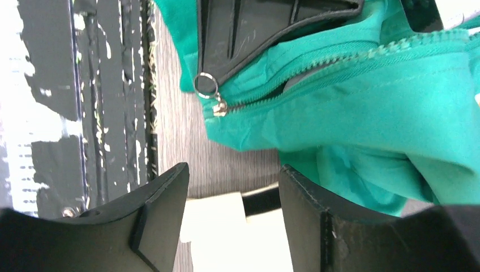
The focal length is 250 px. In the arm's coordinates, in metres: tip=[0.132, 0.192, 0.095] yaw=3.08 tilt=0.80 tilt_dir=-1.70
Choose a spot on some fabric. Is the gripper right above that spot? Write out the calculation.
Fabric: at (372, 124)
Going straight down, the gripper lands at: (226, 151)
Error right in the picture ~ 0.057 m
Error up in the picture ~ 0.028 m
Picture right, in the arm's axes = (cos(yaw), sin(yaw)) = (cos(3.08), sin(3.08)) = (-0.998, 0.062)
Picture up, in the arm's axes = (-sin(yaw), cos(yaw)) = (-0.062, -0.998)
Move = error right * picture right + error up * picture up = 0.057 * (-0.998, 0.062) + 0.028 * (-0.062, -0.998) = (-0.059, -0.024) m
Goal = tip + move = (0.132, 0.192) + (-0.059, -0.024) = (0.073, 0.168) m
Distance to move = sqrt((-0.059)**2 + (-0.024)**2) = 0.064 m
Lined up (within 0.02 m)? 0.064 >= 0.02, so no
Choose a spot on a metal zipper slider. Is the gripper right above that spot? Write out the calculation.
Metal zipper slider: at (221, 107)
Going straight down, the gripper lands at: (226, 151)
Error right in the picture ~ -0.006 m
Error up in the picture ~ 0.039 m
Picture right, in the arm's axes = (cos(yaw), sin(yaw)) = (cos(3.08), sin(3.08)) = (-0.998, 0.062)
Picture up, in the arm's axes = (-sin(yaw), cos(yaw)) = (-0.062, -0.998)
Move = error right * picture right + error up * picture up = -0.006 * (-0.998, 0.062) + 0.039 * (-0.062, -0.998) = (0.004, -0.039) m
Goal = tip + move = (0.132, 0.192) + (0.004, -0.039) = (0.136, 0.153) m
Distance to move = sqrt(0.004**2 + (-0.039)**2) = 0.039 m
Lined up (within 0.02 m)? 0.039 >= 0.02, so no
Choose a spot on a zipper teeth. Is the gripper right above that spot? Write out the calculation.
Zipper teeth: at (424, 39)
Going straight down, the gripper lands at: (226, 151)
Error right in the picture ~ 0.067 m
Error up in the picture ~ 0.059 m
Picture right, in the arm's axes = (cos(yaw), sin(yaw)) = (cos(3.08), sin(3.08)) = (-0.998, 0.062)
Picture up, in the arm's axes = (-sin(yaw), cos(yaw)) = (-0.062, -0.998)
Move = error right * picture right + error up * picture up = 0.067 * (-0.998, 0.062) + 0.059 * (-0.062, -0.998) = (-0.071, -0.055) m
Goal = tip + move = (0.132, 0.192) + (-0.071, -0.055) = (0.061, 0.137) m
Distance to move = sqrt((-0.071)**2 + (-0.055)**2) = 0.090 m
Lined up (within 0.02 m)? 0.090 >= 0.02, so no
